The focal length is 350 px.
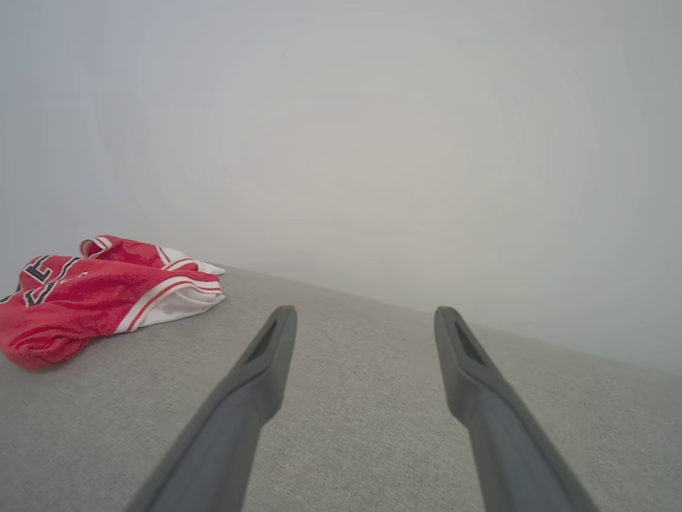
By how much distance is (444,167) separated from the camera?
541 millimetres

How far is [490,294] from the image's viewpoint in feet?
1.893

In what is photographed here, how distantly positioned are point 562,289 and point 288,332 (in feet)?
1.821

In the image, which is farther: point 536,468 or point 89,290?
point 89,290

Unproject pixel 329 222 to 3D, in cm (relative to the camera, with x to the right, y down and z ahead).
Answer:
(-1.9, -6.1, 66.5)

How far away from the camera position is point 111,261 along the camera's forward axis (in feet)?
1.321

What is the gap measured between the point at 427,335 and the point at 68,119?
0.978m

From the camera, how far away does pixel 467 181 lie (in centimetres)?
53.4

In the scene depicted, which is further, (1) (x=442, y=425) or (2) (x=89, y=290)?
(2) (x=89, y=290)

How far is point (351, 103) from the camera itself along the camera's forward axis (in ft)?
1.878

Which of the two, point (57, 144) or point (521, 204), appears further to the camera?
point (57, 144)

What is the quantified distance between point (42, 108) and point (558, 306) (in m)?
1.139

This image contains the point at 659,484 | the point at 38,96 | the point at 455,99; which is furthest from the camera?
the point at 38,96

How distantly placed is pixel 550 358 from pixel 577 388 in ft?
0.157

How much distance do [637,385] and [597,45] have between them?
0.399 metres

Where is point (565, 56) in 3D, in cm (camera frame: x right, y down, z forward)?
(28.8, -25.6, 42.9)

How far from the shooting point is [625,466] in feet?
0.766

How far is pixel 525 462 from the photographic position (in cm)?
6.0

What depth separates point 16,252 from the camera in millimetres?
818

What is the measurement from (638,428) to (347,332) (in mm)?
272

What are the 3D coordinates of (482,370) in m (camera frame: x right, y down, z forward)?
(0.033, 0.026, 0.080)

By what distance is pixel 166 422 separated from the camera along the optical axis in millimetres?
282

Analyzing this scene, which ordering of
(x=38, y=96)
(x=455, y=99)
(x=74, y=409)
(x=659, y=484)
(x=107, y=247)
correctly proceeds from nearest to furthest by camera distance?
(x=659, y=484) → (x=74, y=409) → (x=107, y=247) → (x=455, y=99) → (x=38, y=96)
